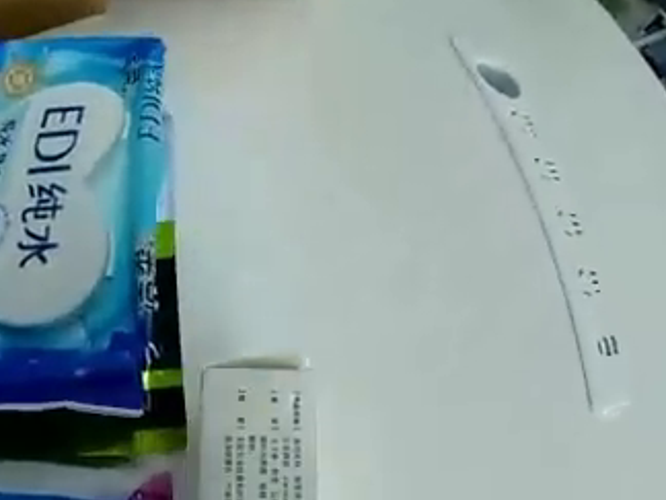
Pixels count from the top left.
[INFO] viewer distance to the power strip located at (553, 215): 10.6 inches
[INFO] camera range to the surface at (334, 171): 8.5 inches
[INFO] nearer item, the surface at (321, 167) vs the surface at (220, 21): the surface at (321, 167)
[INFO] the surface at (362, 79) or the surface at (442, 340) farther away: the surface at (362, 79)
[INFO] depth at the surface at (288, 9): 10.8 inches
[INFO] the surface at (243, 184) range from camera: 7.7 inches
